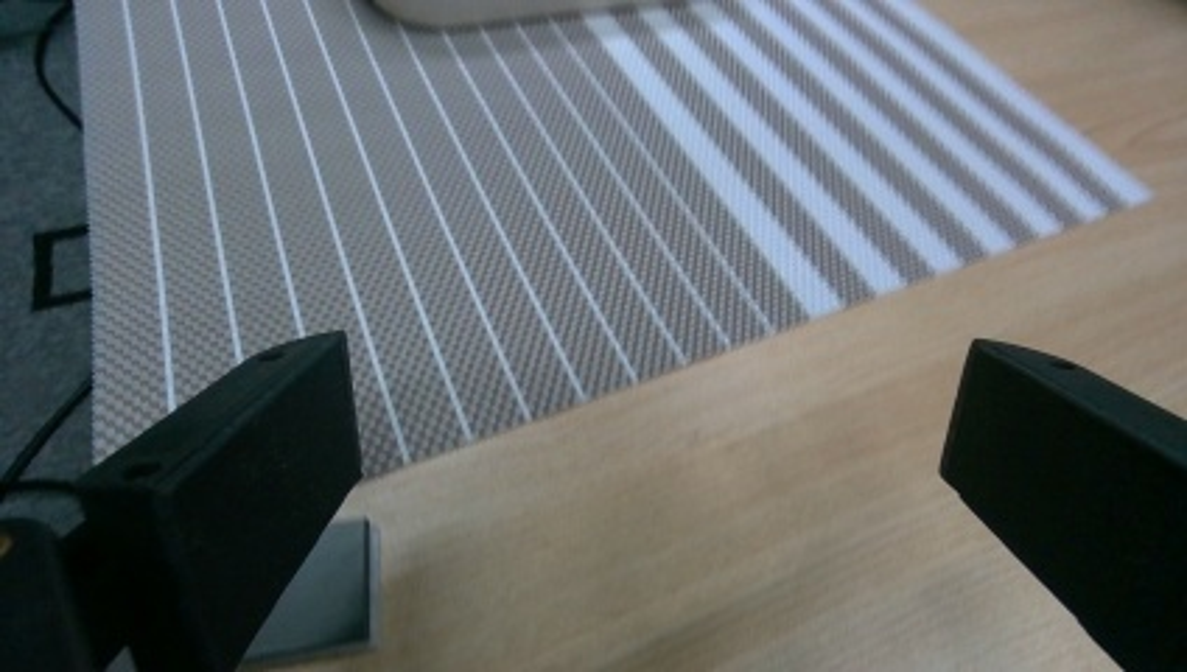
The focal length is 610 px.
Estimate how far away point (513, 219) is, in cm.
16.1
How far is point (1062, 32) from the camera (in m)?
0.267
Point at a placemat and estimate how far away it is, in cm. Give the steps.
Location: (421, 211)
Edges: (90, 239), (1028, 239)
Apparent size = 1028 − 90 = 938 px
Actual size ≈ 25.5 cm
Distance from the camera = focal length × actual size ÷ apparent size = 610 × 25.5 ÷ 938 = 16.6 cm
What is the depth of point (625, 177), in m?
0.176
